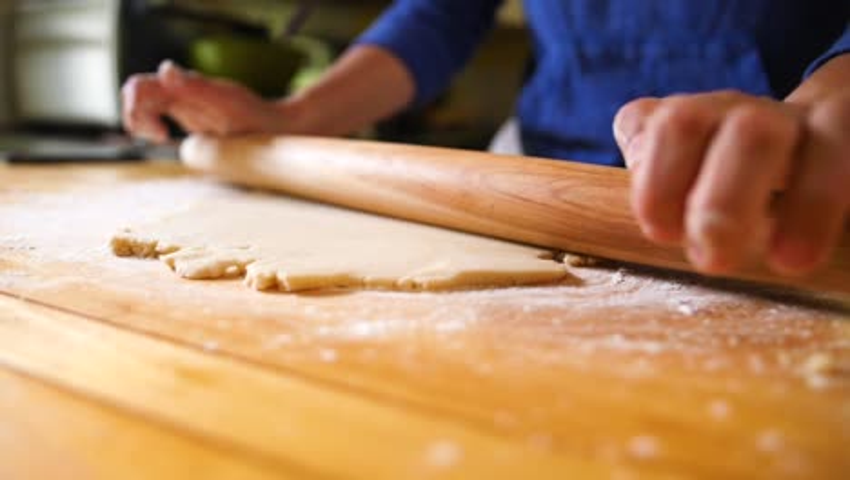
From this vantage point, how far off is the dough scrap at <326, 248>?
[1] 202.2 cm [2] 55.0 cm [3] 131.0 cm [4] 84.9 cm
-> 2
